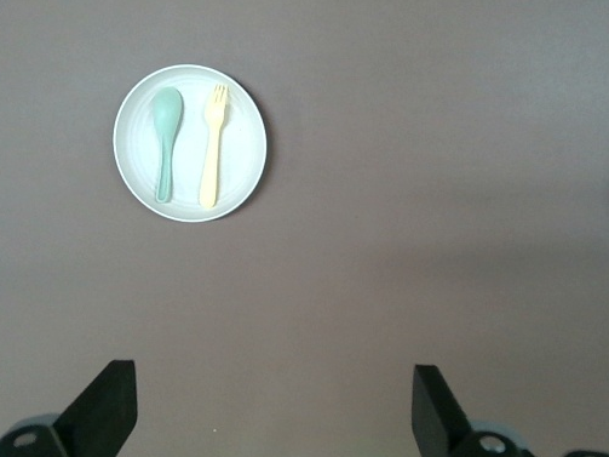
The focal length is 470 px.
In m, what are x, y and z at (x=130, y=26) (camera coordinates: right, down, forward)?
(-0.225, -0.261, 0.593)

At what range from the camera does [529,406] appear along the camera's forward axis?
0.658m

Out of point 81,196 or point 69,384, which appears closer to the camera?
point 81,196

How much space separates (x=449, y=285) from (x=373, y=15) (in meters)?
0.363

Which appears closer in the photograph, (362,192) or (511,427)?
(362,192)

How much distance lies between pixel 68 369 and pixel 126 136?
0.356 m

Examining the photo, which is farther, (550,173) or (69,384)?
(69,384)

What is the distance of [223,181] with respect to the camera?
62.2cm

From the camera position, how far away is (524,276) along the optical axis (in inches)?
24.54

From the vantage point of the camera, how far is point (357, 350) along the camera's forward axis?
65.8cm

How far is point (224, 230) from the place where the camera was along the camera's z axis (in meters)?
0.638

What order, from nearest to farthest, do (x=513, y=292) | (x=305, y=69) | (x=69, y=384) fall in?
(x=305, y=69) → (x=513, y=292) → (x=69, y=384)

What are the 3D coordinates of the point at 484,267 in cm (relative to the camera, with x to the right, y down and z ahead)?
(24.0, 5.1, 62.4)

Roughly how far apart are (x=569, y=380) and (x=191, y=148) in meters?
0.603

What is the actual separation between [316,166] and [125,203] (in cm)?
26.6

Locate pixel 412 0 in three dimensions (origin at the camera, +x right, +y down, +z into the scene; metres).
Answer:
(0.133, -0.280, 0.565)

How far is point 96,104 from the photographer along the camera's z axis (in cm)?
61.7

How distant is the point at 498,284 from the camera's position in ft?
2.058

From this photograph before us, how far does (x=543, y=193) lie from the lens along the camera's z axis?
23.64 inches

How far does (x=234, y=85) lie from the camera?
587mm

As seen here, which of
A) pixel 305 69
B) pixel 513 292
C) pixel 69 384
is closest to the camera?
pixel 305 69

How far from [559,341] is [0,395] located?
32.05 inches

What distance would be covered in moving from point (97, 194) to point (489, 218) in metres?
0.528
